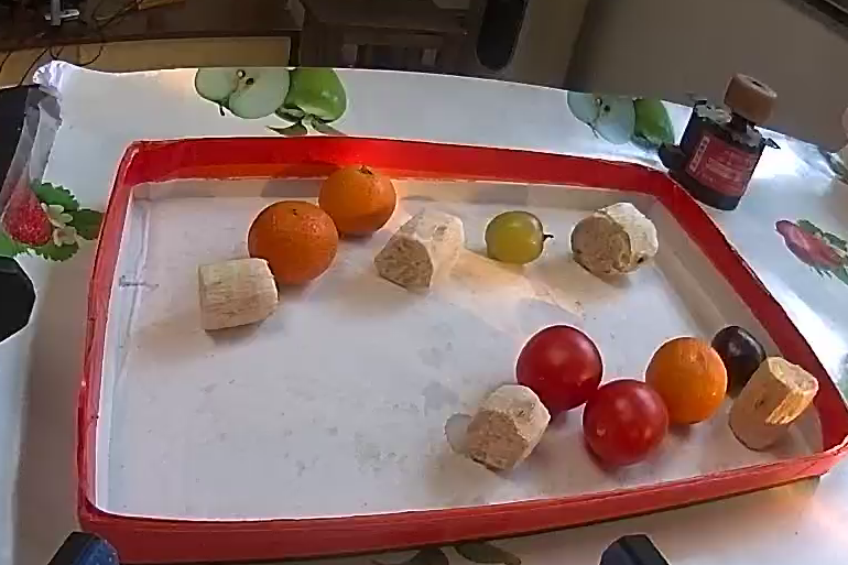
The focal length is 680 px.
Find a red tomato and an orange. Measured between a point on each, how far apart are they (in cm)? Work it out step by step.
Red tomato: at (560, 359), depth ≈ 23.7 cm
Orange: at (291, 236), depth ≈ 26.1 cm
Offset in the image plane ≈ 11.0 cm
Depth offset = 26.1 − 23.7 = 2.4 cm
Straight-line distance = √(offset in the image plane² + depth offset²) = √(11.0² + 2.4²) = 11.3 cm
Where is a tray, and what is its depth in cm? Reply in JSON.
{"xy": [296, 434], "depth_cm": 22.8}
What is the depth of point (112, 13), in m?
1.633
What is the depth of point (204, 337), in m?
0.254
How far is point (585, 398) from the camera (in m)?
0.239
